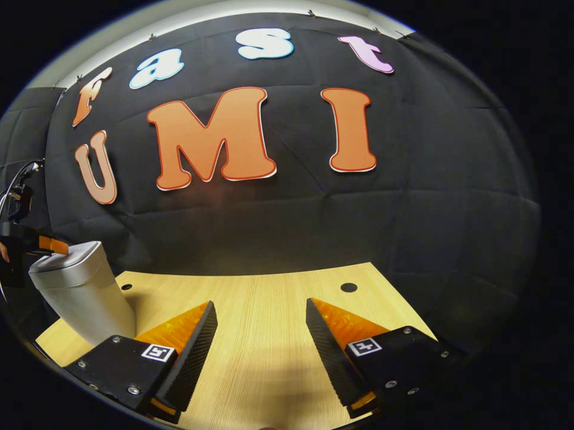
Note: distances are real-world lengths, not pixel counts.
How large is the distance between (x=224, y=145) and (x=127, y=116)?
40.1cm

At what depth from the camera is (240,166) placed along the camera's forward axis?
1.628 ft

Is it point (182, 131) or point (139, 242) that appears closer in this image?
point (182, 131)

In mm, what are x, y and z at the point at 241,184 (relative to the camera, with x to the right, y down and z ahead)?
(-123, -96, 519)

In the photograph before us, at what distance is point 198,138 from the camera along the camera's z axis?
17.84 inches

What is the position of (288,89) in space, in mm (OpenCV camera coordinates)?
(24, -407, 444)

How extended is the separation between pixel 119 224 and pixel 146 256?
0.176 m

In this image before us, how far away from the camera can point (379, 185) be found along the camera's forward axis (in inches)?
22.20

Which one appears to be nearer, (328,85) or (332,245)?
(328,85)

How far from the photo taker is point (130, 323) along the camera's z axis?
0.293 m

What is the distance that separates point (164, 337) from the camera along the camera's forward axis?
0.074 metres

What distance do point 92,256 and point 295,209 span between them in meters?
0.551

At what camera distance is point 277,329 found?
0.380 m

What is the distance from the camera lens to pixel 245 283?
584 mm

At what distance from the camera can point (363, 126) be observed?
0.497 m

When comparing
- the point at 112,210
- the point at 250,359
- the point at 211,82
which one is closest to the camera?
the point at 250,359

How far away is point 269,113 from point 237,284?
23.58 inches

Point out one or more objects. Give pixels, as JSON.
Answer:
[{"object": "bin", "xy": [82, 292]}]
